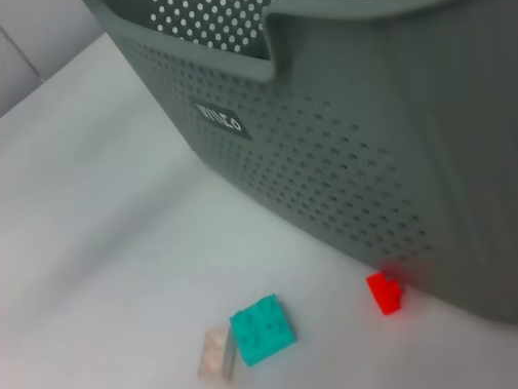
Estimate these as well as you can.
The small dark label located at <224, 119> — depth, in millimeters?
approximately 346 mm
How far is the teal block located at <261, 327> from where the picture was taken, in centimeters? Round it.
approximately 36 cm
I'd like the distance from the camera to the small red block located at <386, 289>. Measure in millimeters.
approximately 330 mm
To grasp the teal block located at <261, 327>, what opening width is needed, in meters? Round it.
approximately 0.03 m
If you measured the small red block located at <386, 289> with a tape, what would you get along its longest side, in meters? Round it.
approximately 0.02 m
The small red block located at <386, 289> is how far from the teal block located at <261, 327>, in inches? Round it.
approximately 3 in
